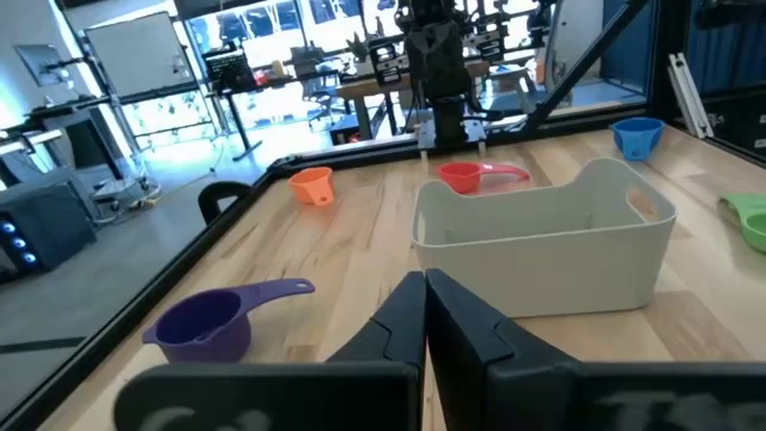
Wrist-cam up/down from the gripper axis toward the handle at (256, 293) = down
side shift to align with the basket at (552, 249) (mm; count right as positive) = 111
L/R of the handle at (256, 293) w.r.t. gripper = left
estimated depth of the basket at (552, 249) (mm) = 283
